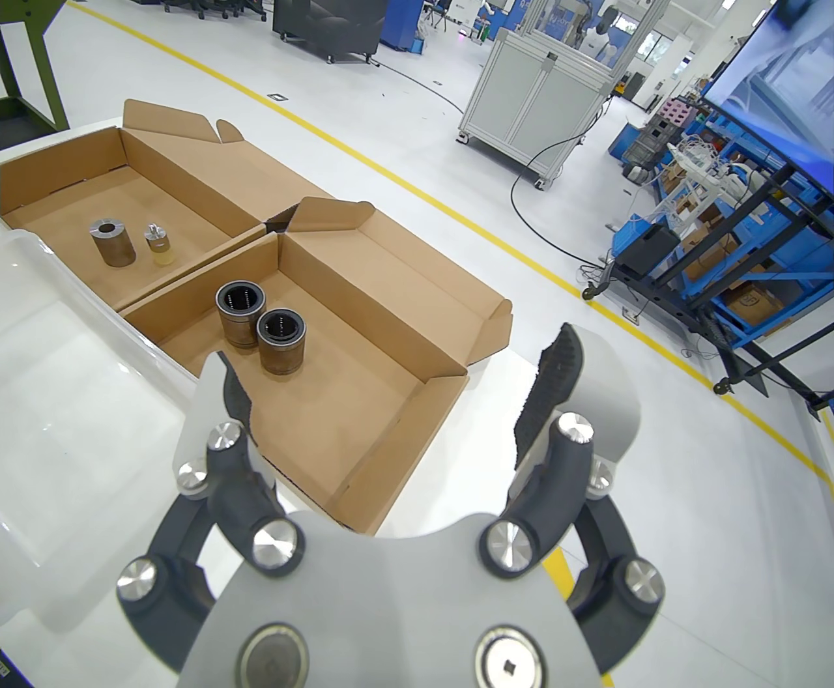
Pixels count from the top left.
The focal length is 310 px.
Is the cylinder at <111, 243> most distant from the right or left edge of the photo? Answer in JSON.
=> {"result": "right"}
Suppose the camera faces due south. Is the bearings on the west or east side of the cylinder at <111, 243>? Answer in JSON.
=> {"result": "west"}
